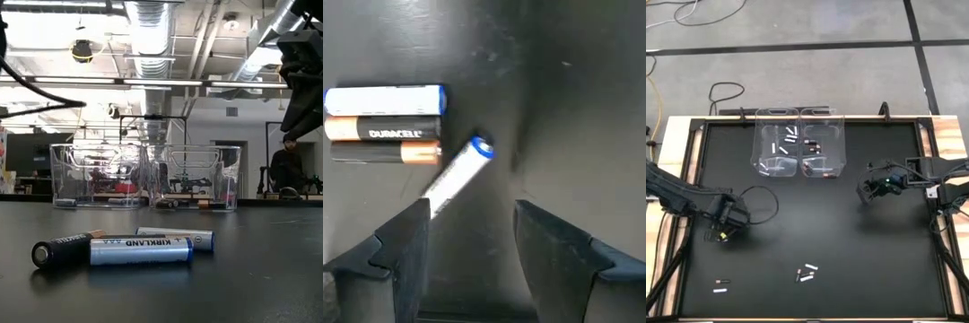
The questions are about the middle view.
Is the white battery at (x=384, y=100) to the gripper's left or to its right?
The answer is left.

